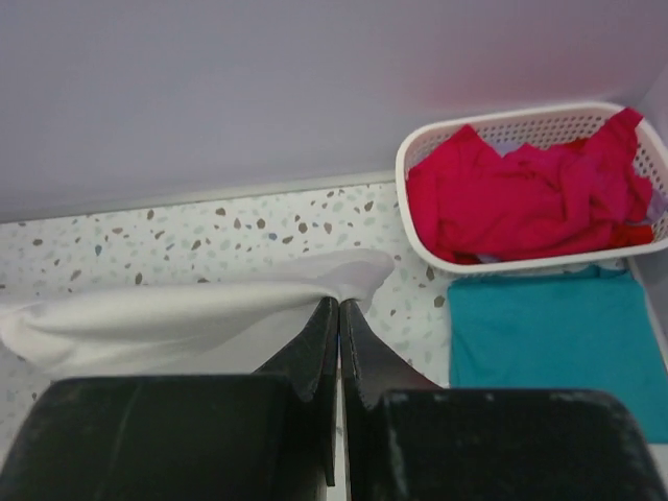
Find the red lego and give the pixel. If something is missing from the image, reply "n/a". n/a
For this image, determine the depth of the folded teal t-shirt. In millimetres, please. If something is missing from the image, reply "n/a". 519
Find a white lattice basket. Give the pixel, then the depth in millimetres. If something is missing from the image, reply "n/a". x=412, y=237, 530 mm
